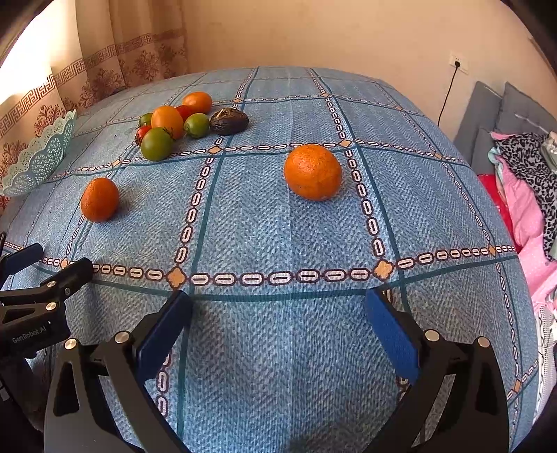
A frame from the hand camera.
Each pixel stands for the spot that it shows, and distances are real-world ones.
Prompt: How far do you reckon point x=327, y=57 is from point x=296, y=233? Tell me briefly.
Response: 43.6 inches

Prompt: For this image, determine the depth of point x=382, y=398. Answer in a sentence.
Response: It's roughly 2.9 inches from the lens.

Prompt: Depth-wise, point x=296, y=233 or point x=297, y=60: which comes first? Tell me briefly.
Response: Point x=296, y=233.

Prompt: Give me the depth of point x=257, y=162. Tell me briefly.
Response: Roughly 7.1 inches from the viewpoint.

